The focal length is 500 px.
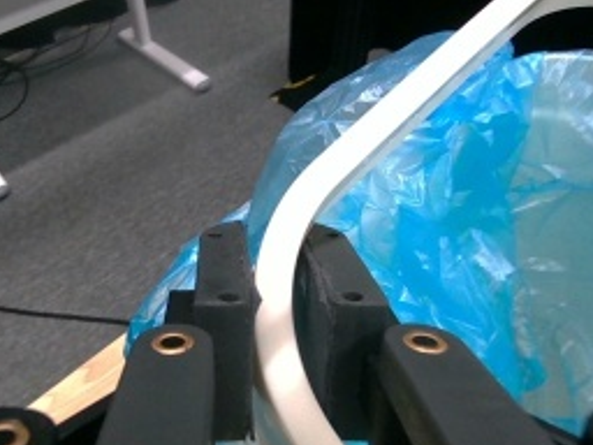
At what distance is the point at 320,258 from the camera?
0.09 meters

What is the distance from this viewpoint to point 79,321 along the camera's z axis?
1094mm

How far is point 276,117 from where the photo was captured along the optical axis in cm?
160.8

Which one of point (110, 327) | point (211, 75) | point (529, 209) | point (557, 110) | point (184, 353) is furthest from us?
point (211, 75)

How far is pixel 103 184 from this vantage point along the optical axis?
137.8 centimetres

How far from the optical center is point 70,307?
1.11 meters

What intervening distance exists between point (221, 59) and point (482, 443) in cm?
188.1

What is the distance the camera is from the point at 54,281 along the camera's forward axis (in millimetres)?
1157

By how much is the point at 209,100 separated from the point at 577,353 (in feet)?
5.11

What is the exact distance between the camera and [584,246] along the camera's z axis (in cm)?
20.9

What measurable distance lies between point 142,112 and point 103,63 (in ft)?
1.14

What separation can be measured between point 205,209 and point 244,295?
1284 millimetres

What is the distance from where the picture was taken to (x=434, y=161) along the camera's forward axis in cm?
17.2

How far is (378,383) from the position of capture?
0.08 m

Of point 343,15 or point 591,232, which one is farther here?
point 343,15

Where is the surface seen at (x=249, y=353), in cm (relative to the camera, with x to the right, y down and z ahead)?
(-0.8, 2.1, 7.9)

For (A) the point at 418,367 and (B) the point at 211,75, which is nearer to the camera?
(A) the point at 418,367

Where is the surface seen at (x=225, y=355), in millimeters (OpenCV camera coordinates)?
(-11, 21, 78)

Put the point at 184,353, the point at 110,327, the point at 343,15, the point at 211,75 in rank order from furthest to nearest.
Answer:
the point at 211,75 → the point at 343,15 → the point at 110,327 → the point at 184,353

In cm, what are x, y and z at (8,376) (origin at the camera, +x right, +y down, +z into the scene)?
(-62.3, 33.4, 99.6)

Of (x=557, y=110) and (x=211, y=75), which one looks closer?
(x=557, y=110)

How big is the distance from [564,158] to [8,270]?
1276 millimetres

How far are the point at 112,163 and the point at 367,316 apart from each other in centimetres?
147.9
